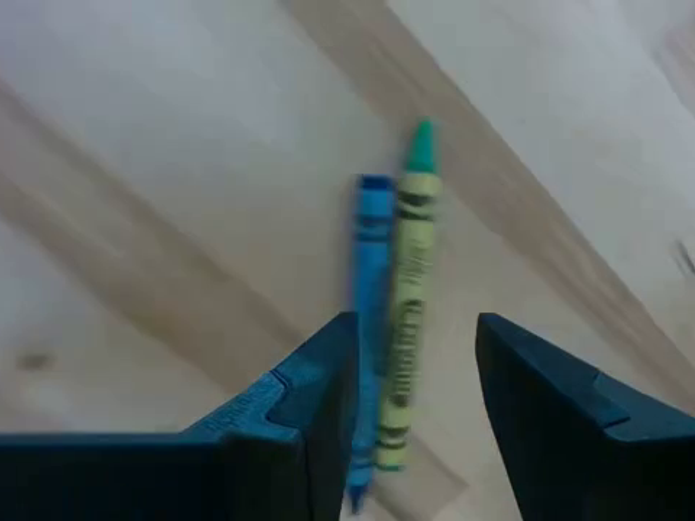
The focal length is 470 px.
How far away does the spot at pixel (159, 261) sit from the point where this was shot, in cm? 12.0 cm.
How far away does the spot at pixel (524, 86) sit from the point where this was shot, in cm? 11.6 cm.
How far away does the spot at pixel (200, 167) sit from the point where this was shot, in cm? 11.6 cm.
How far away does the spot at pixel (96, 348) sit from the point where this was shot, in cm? 12.3 cm.
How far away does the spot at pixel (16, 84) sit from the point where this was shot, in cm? 11.1 cm.
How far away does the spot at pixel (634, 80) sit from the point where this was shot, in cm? 11.6 cm.
